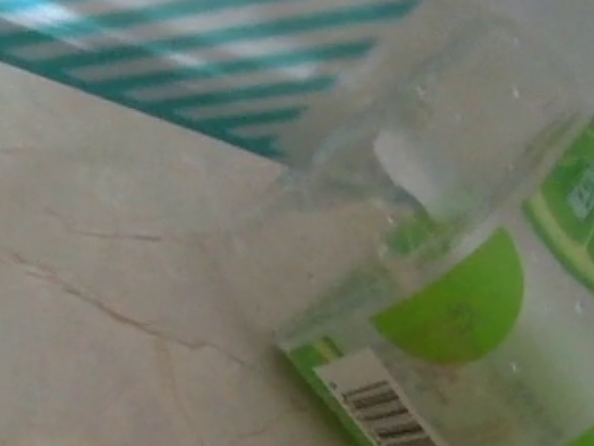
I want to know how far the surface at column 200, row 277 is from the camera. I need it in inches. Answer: about 5.8 in
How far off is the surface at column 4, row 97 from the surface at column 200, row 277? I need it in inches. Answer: about 1.9 in
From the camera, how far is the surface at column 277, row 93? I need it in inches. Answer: about 6.3 in
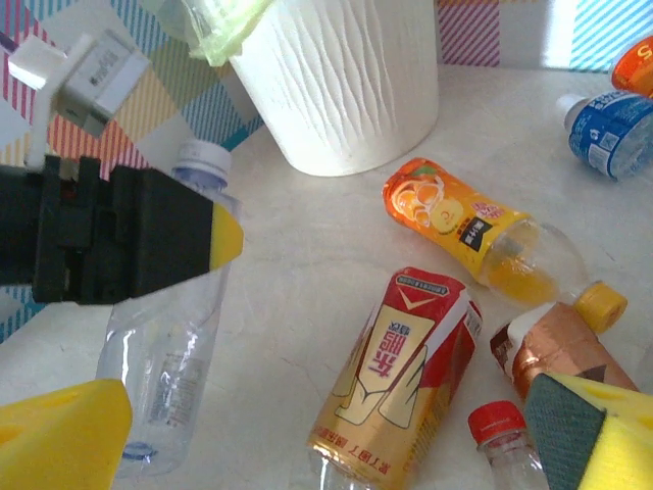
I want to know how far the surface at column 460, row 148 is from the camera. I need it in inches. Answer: about 17.9 in
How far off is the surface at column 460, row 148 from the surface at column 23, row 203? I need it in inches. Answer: about 16.3 in
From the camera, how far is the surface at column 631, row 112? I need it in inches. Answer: about 12.5 in
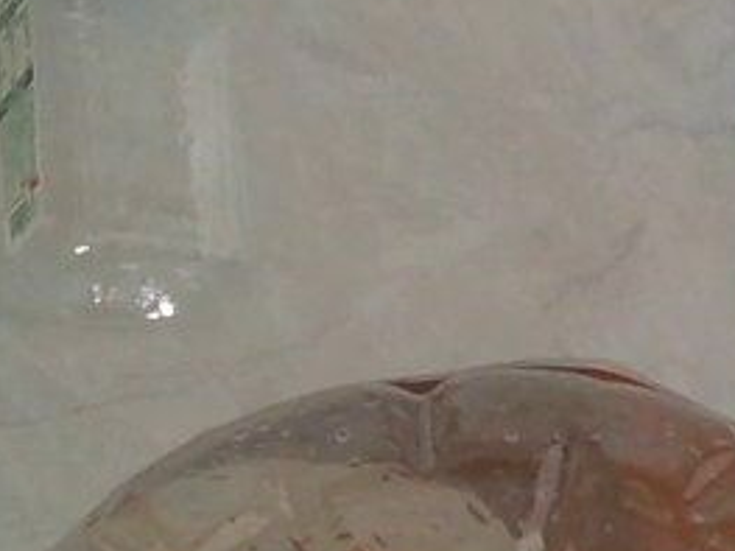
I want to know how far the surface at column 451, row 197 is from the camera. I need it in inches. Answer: about 17.7 in
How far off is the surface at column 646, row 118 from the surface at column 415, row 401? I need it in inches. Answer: about 20.1 in
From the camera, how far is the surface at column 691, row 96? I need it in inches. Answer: about 23.1 in
